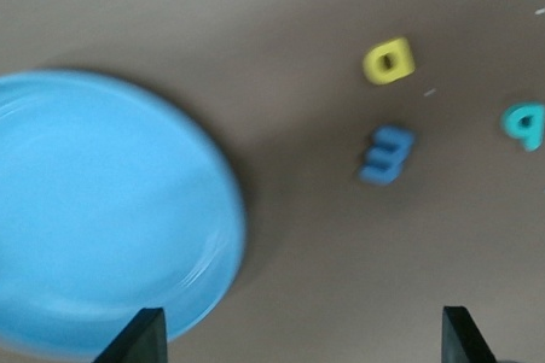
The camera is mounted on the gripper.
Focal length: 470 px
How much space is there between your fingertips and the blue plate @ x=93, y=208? 7.8 inches
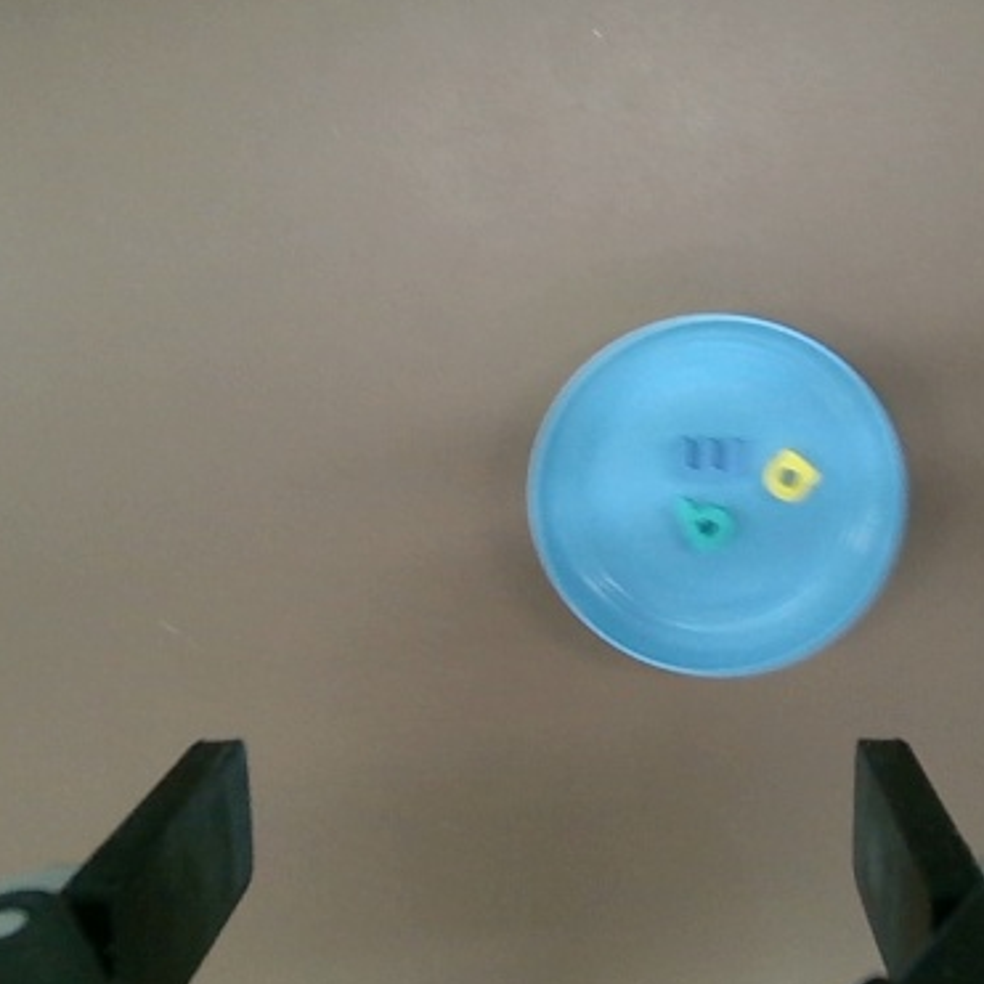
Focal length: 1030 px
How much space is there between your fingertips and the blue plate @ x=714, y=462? 15.8 inches
